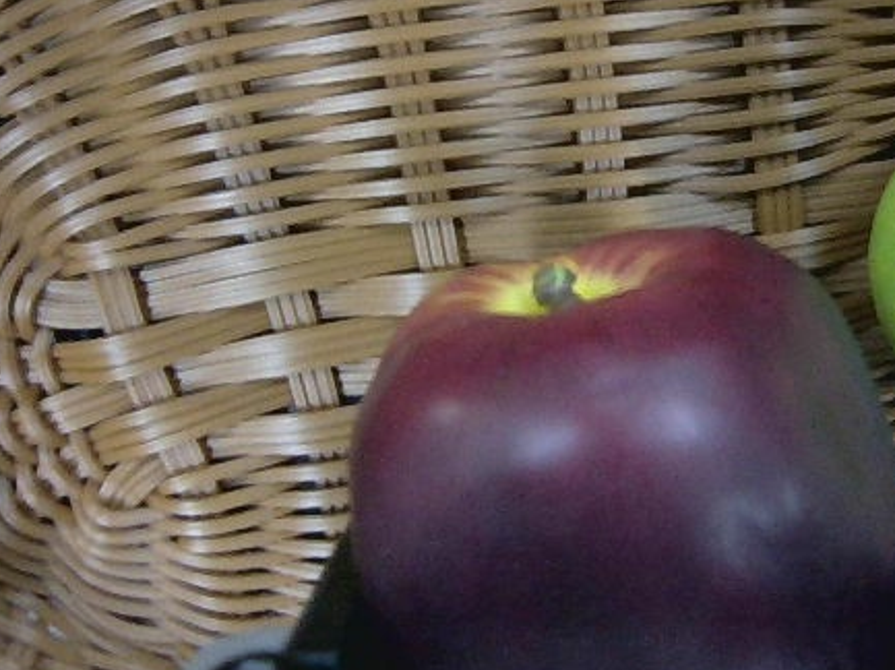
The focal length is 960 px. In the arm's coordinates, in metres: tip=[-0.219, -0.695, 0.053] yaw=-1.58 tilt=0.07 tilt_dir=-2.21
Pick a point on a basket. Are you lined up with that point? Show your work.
Basket: at (311, 9)
Spot straight below the gripper: (637, 545)
Gap right in the image ≈ -0.056 m
Gap up in the image ≈ 0.091 m
Image right, in the arm's axes = (cos(yaw), sin(yaw)) = (cos(-1.58), sin(-1.58)) = (-0.009, -1.000)
Image up, in the arm's axes = (-sin(yaw), cos(yaw)) = (1.000, -0.009)
Move = gap right × image right + gap up × image up = -0.056 × (-0.009, -1.000) + 0.091 × (1.000, -0.009) = (0.092, 0.055) m
Target = tip + move = (-0.219, -0.695) + (0.092, 0.055) = (-0.127, -0.640) m
Length of the move = √(0.092² + 0.055²) = 0.107 m
Lined up (within 0.02 m)? 0.107 ≥ 0.02, so no
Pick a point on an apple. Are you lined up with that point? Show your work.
Apple: at (629, 484)
Spot straight below the gripper: (637, 545)
Gap right in the image ≈ -0.005 m
Gap up in the image ≈ 0.028 m
Image right, in the arm's axes = (cos(yaw), sin(yaw)) = (cos(-1.58), sin(-1.58)) = (-0.009, -1.000)
Image up, in the arm's axes = (-sin(yaw), cos(yaw)) = (1.000, -0.009)
Move = gap right × image right + gap up × image up = -0.005 × (-0.009, -1.000) + 0.028 × (1.000, -0.009) = (0.028, 0.005) m
Target = tip + move = (-0.219, -0.695) + (0.028, 0.005) = (-0.191, -0.690) m
Length of the move = √(0.028² + 0.005²) = 0.028 m
Lined up (within 0.02 m)? 0.028 ≥ 0.02, so no
